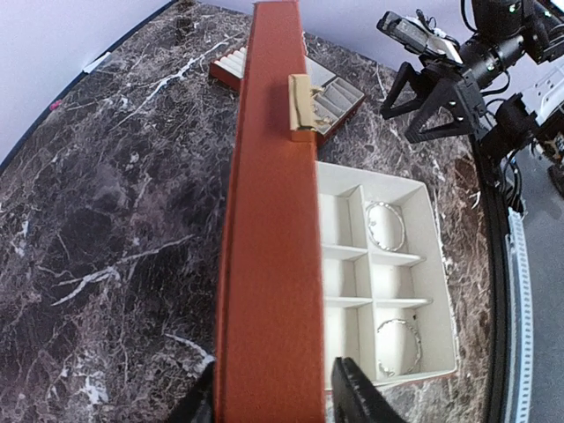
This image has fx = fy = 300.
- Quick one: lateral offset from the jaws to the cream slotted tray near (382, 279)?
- right 121 millimeters
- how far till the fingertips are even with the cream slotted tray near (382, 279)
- approximately 206 millimeters
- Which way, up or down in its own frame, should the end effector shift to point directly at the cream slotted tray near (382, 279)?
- down
